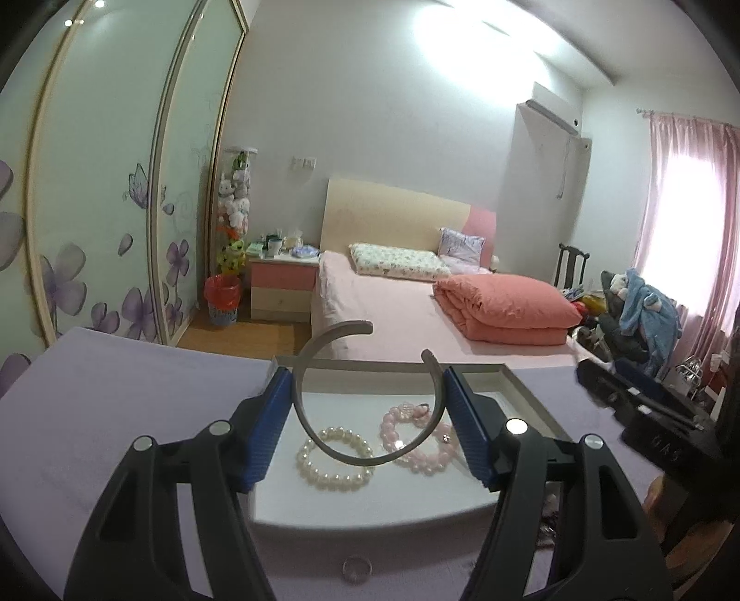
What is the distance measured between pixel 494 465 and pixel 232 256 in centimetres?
201.9

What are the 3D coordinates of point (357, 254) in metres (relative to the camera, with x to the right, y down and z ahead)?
(-0.080, -0.307, 1.864)

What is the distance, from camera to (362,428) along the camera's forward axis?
274 millimetres

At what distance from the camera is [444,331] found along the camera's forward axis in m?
1.25

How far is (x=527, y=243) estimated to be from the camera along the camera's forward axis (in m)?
2.49

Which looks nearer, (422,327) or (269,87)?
(422,327)

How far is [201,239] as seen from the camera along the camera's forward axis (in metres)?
1.77

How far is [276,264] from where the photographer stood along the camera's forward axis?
1.77 metres

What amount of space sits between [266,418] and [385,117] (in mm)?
2283

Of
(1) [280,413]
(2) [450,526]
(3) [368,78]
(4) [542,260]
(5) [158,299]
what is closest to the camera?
(1) [280,413]

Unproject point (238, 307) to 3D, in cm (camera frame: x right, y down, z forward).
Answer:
(-96.6, 4.3, 194.2)

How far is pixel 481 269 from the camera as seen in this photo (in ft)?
7.30

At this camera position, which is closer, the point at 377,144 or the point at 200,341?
the point at 200,341

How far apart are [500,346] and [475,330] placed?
0.503 feet

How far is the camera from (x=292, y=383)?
0.11 meters

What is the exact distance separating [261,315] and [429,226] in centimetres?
143.8

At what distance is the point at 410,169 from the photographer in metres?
2.04

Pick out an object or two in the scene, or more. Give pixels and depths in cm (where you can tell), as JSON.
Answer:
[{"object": "grey tray", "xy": [522, 393], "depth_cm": 33.0}, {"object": "bed", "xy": [416, 315], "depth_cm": 135.5}, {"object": "purple table", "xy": [115, 416]}, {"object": "ring", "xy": [356, 567]}, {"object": "pink bead bracelet", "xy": [422, 462]}, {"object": "grey open cuff bangle", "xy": [335, 452]}]
